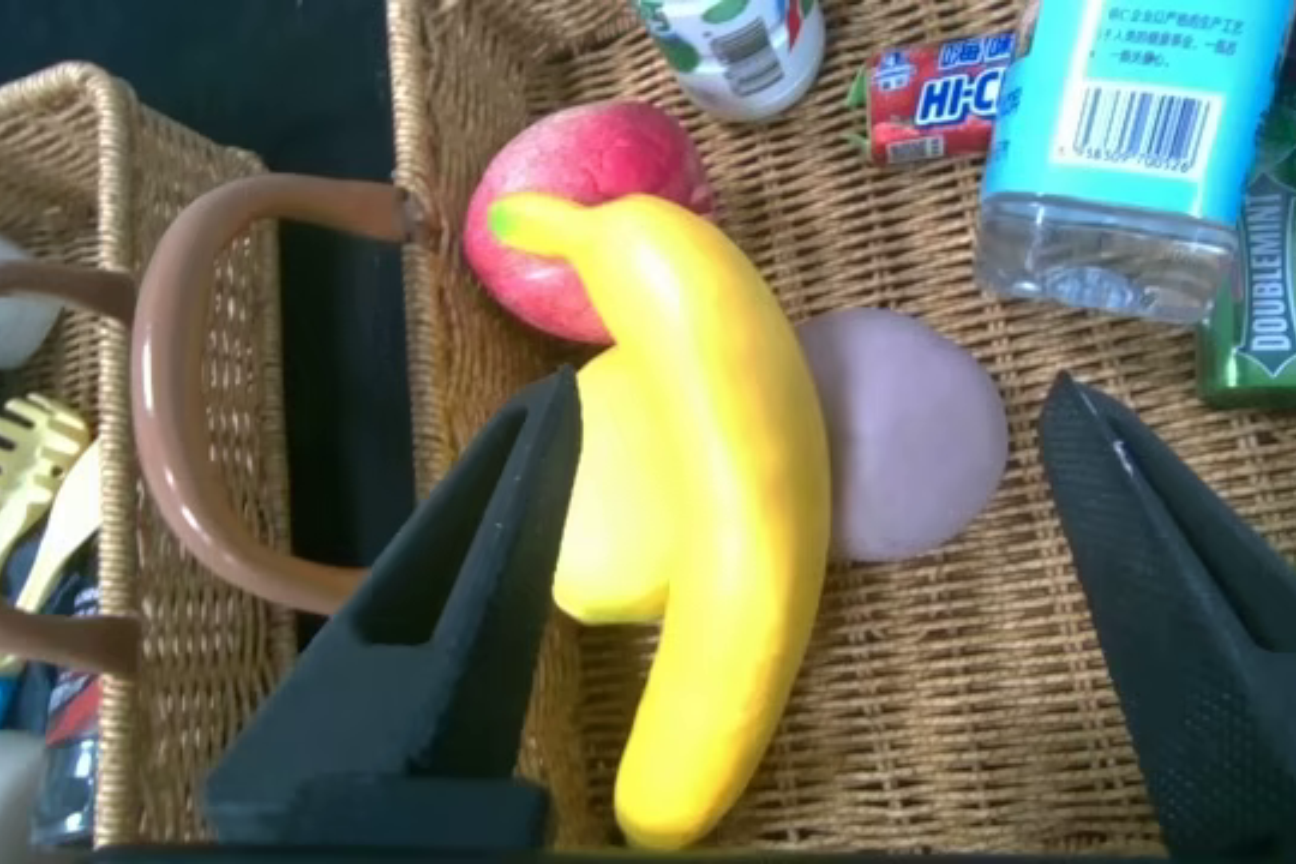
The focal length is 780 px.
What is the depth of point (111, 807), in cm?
21.1
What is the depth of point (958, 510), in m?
0.201
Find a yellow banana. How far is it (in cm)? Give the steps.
Location: (706, 529)
Edge pixels: (631, 197), (753, 775)
Size in pixels = √((753 - 631)² + (775 - 197)²) = 591 px
Physical size ≈ 14.3 cm
Depth = focal length × physical size / size in pixels = 780 × 14.3 / 591 = 18.9 cm
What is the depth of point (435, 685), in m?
0.074
